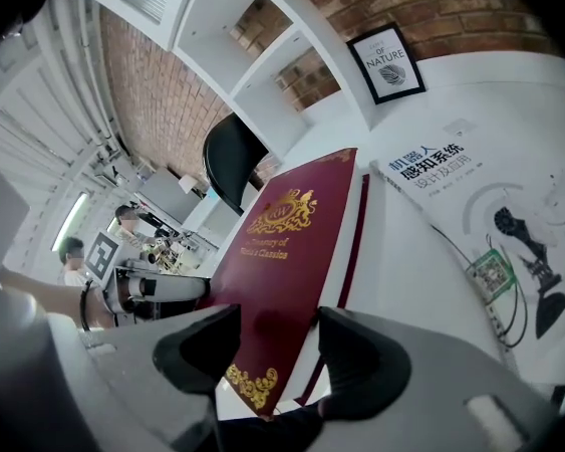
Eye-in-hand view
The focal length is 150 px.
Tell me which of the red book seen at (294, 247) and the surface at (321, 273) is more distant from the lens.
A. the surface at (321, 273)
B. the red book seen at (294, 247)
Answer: B
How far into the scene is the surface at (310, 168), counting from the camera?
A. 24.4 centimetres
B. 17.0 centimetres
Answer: B
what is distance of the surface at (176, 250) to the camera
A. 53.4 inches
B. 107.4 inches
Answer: B
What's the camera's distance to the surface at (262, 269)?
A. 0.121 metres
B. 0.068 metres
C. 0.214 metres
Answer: A
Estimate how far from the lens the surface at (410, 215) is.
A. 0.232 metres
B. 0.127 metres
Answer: B
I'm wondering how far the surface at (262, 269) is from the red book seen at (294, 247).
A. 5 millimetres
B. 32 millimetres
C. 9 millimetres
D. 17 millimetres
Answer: B
